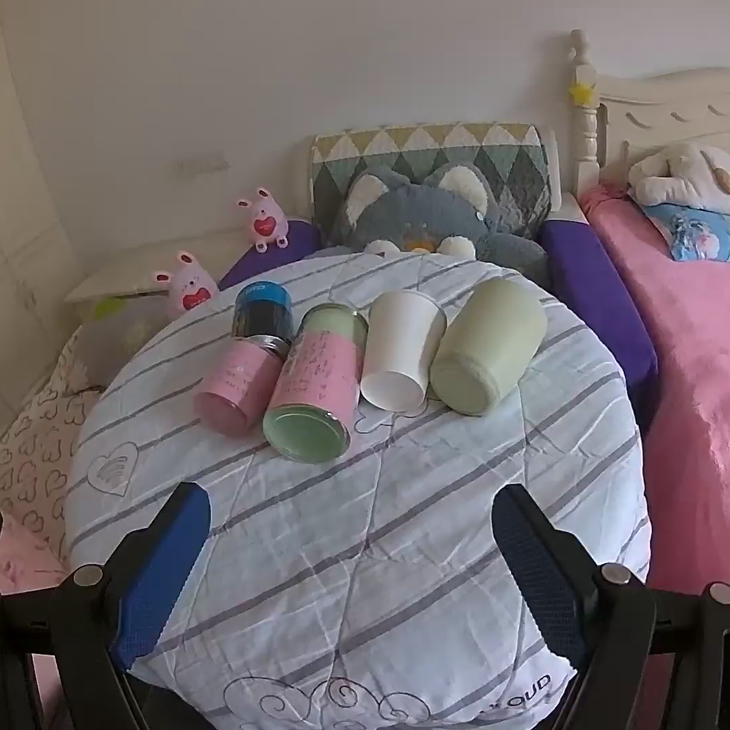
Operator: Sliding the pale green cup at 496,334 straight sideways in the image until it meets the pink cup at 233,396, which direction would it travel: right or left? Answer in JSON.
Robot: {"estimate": "left"}
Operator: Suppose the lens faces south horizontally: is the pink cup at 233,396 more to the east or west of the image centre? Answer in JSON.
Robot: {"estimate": "east"}
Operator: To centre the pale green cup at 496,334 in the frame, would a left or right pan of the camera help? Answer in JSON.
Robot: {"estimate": "right"}
